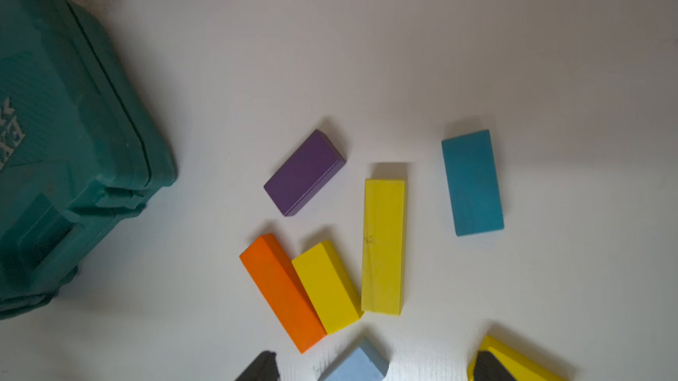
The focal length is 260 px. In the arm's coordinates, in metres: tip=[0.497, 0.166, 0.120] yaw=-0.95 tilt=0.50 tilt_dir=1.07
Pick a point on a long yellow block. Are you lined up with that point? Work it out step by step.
Long yellow block: pixel (384, 246)
Going straight down, the gripper lands at: (403, 294)
Error right in the picture: about -0.014 m
Error up in the picture: about 0.032 m
Picture right, in the arm's axes = (cos(yaw), sin(yaw)) = (cos(-0.95), sin(-0.95)) = (0.582, -0.813)
Picture up, in the arm's axes = (-sin(yaw), cos(yaw)) = (0.813, 0.582)
Move = error right * picture right + error up * picture up = -0.014 * (0.582, -0.813) + 0.032 * (0.813, 0.582) = (0.018, 0.030) m
Target = tip + move = (0.497, 0.166) + (0.018, 0.030) = (0.515, 0.196) m
Distance to move = sqrt(0.018^2 + 0.030^2) = 0.035 m
Lined up (within 0.02 m)? 0.035 >= 0.02, so no
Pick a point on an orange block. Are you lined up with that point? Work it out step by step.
Orange block: pixel (282, 292)
Going straight down, the gripper lands at: (403, 294)
Error right in the picture: about -0.095 m
Error up in the picture: about -0.004 m
Picture right, in the arm's axes = (cos(yaw), sin(yaw)) = (cos(-0.95), sin(-0.95)) = (0.582, -0.813)
Picture up, in the arm's axes = (-sin(yaw), cos(yaw)) = (0.813, 0.582)
Move = error right * picture right + error up * picture up = -0.095 * (0.582, -0.813) + (-0.004) * (0.813, 0.582) = (-0.059, 0.075) m
Target = tip + move = (0.497, 0.166) + (-0.059, 0.075) = (0.438, 0.241) m
Distance to move = sqrt((-0.059)^2 + 0.075^2) = 0.095 m
Lined up (within 0.02 m)? 0.095 >= 0.02, so no
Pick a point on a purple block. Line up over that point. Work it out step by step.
Purple block: pixel (304, 173)
Going straight down, the gripper lands at: (403, 294)
Error right in the picture: about -0.074 m
Error up in the picture: about 0.082 m
Picture right, in the arm's axes = (cos(yaw), sin(yaw)) = (cos(-0.95), sin(-0.95)) = (0.582, -0.813)
Picture up, in the arm's axes = (-sin(yaw), cos(yaw)) = (0.813, 0.582)
Move = error right * picture right + error up * picture up = -0.074 * (0.582, -0.813) + 0.082 * (0.813, 0.582) = (0.024, 0.108) m
Target = tip + move = (0.497, 0.166) + (0.024, 0.108) = (0.521, 0.274) m
Distance to move = sqrt(0.024^2 + 0.108^2) = 0.111 m
Lined up already (within 0.02 m)? 0.111 >= 0.02, so no
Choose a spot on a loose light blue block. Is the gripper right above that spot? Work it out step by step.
Loose light blue block: pixel (349, 380)
Going straight down, the gripper lands at: (403, 294)
Error right in the picture: about -0.041 m
Error up in the picture: about -0.064 m
Picture right, in the arm's axes = (cos(yaw), sin(yaw)) = (cos(-0.95), sin(-0.95)) = (0.582, -0.813)
Picture up, in the arm's axes = (-sin(yaw), cos(yaw)) = (0.813, 0.582)
Move = error right * picture right + error up * picture up = -0.041 * (0.582, -0.813) + (-0.064) * (0.813, 0.582) = (-0.076, -0.004) m
Target = tip + move = (0.497, 0.166) + (-0.076, -0.004) = (0.421, 0.162) m
Distance to move = sqrt((-0.076)^2 + (-0.004)^2) = 0.076 m
Lined up (within 0.02 m)? 0.076 >= 0.02, so no
